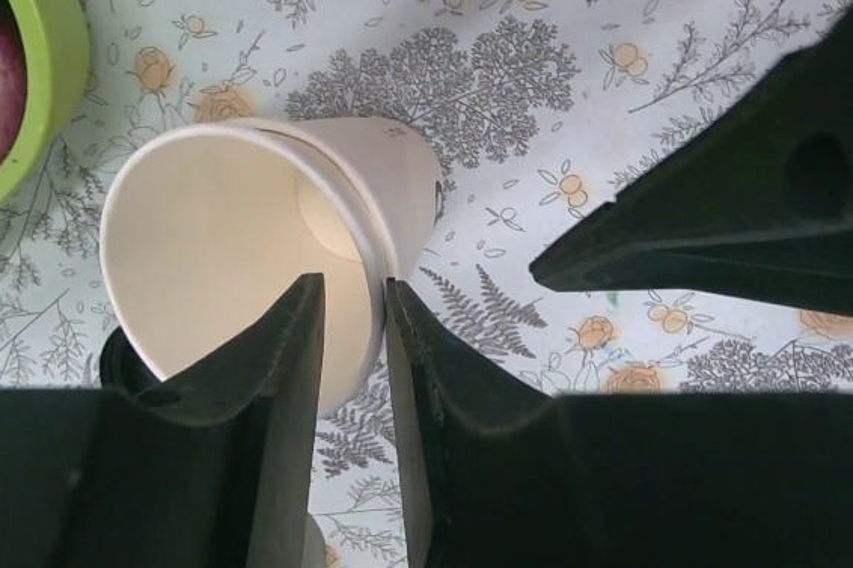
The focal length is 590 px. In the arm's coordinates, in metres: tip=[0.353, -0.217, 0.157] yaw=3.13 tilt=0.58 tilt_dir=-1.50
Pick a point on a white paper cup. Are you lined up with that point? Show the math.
White paper cup: at (225, 210)
Where the gripper would land: (374, 170)
Error right in the picture: about -0.050 m
Error up in the picture: about 0.002 m
Picture right, in the arm's axes = (cos(yaw), sin(yaw)) = (cos(3.13), sin(3.13)) = (-1.000, 0.012)
Picture up, in the arm's axes = (-sin(yaw), cos(yaw)) = (-0.012, -1.000)
Move = error right * picture right + error up * picture up = -0.050 * (-1.000, 0.012) + 0.002 * (-0.012, -1.000) = (0.050, -0.003) m
Goal = tip + move = (0.353, -0.217) + (0.050, -0.003) = (0.403, -0.220) m
Distance to move = sqrt(0.050^2 + (-0.003)^2) = 0.050 m
Lined up (within 0.02 m)? 0.050 >= 0.02, so no
